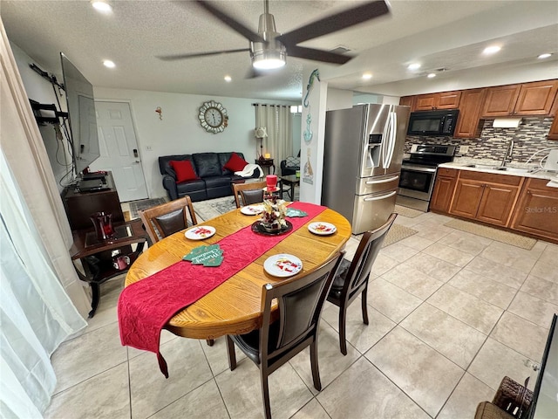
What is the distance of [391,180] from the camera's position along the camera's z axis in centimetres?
319

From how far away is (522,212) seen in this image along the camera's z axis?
119 inches

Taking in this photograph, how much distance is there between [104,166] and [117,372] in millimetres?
4413

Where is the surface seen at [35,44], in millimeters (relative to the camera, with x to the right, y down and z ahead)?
(-2331, -1580, 2088)

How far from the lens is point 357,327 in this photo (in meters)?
1.72

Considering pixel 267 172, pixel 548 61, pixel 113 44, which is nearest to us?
pixel 113 44

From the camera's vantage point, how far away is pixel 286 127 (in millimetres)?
6598

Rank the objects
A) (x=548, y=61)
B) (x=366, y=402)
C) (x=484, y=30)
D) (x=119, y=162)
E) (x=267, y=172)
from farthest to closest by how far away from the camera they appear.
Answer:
1. (x=267, y=172)
2. (x=119, y=162)
3. (x=548, y=61)
4. (x=484, y=30)
5. (x=366, y=402)

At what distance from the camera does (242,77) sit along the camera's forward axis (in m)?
3.51

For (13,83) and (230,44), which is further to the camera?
(230,44)

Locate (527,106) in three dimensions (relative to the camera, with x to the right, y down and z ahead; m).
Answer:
(3.39, -1.39, 2.97)

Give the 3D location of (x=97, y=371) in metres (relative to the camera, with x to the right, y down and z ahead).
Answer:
(-1.17, 1.04, 1.41)

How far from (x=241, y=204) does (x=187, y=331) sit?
170 cm

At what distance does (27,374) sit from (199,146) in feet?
15.9

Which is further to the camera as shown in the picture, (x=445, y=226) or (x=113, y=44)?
(x=445, y=226)

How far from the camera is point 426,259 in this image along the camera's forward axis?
258 centimetres

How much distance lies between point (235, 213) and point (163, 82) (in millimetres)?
3281

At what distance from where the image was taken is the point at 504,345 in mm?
1562

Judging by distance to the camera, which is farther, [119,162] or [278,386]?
[119,162]

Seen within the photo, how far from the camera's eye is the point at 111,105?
4.26 m

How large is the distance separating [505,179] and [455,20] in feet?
7.87

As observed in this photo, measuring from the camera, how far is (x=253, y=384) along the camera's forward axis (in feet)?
4.37

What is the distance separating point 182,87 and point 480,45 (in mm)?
4366
